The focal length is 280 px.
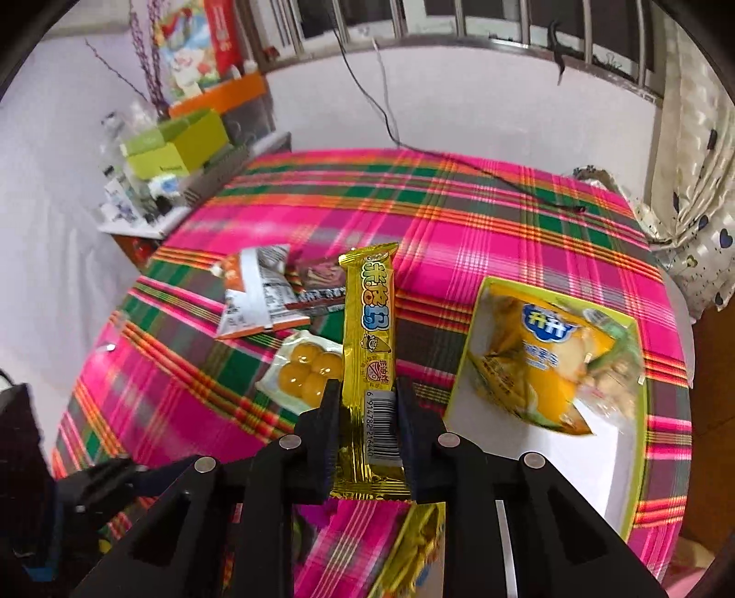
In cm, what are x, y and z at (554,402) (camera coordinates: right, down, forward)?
(10.7, 5.1, 12.9)

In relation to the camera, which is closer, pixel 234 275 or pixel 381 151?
pixel 234 275

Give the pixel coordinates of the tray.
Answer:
[602,442]

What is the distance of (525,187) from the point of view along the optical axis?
0.34 m

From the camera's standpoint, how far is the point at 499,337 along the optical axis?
180mm

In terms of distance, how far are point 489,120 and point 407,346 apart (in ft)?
1.92

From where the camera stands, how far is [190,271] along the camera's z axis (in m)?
0.34

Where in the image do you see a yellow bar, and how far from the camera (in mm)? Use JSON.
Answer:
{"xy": [370, 350], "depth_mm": 119}

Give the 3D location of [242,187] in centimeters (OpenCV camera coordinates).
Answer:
(-23.6, -23.8, 46.3)

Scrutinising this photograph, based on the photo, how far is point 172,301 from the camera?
1.007 ft

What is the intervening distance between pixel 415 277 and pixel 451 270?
0.04 metres

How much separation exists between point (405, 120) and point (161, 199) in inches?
23.89

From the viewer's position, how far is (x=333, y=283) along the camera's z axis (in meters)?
0.24

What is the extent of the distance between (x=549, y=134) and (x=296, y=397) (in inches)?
27.23

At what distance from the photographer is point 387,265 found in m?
0.15

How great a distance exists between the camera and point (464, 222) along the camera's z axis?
30.4cm

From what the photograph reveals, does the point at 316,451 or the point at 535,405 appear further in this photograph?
the point at 535,405

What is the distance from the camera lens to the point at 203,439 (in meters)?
0.20

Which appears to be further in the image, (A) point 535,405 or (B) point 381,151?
(B) point 381,151
